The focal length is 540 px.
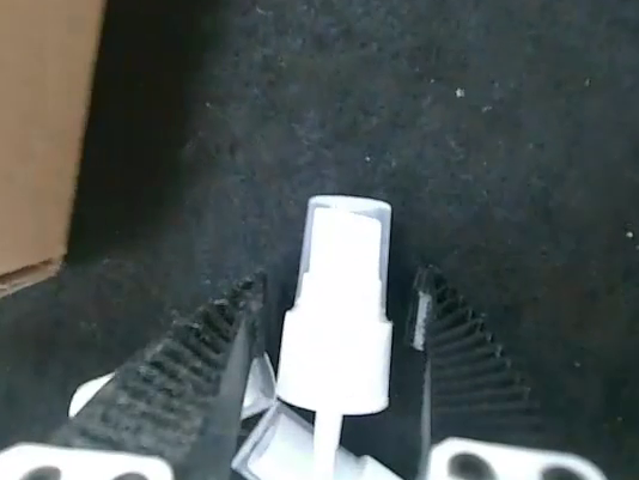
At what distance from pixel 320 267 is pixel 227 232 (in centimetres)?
2.9

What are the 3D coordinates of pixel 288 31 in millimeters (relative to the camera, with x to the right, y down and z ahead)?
(-7, -47, 121)

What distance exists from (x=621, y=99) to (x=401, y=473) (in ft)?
0.330

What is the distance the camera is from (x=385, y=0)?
0.117 meters

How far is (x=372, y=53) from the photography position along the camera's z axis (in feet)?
0.392

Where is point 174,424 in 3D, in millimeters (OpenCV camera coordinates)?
(-24, 30, 89)

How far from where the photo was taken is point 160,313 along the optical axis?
0.137 m

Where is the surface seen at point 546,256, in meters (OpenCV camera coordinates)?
(0.051, 0.004, 0.123)

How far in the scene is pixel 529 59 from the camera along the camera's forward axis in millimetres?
117

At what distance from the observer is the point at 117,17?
0.127m

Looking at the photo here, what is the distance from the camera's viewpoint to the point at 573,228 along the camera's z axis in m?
0.122

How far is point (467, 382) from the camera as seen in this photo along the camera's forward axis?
0.316ft

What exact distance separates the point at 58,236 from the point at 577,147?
0.124 meters

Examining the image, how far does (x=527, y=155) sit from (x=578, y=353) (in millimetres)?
47

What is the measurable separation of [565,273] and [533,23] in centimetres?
5.5

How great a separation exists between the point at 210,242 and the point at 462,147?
0.064m

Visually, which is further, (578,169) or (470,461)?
(578,169)

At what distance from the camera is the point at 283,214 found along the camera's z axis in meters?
0.129

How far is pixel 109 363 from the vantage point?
0.141 m

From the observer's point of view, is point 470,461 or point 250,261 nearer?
point 470,461
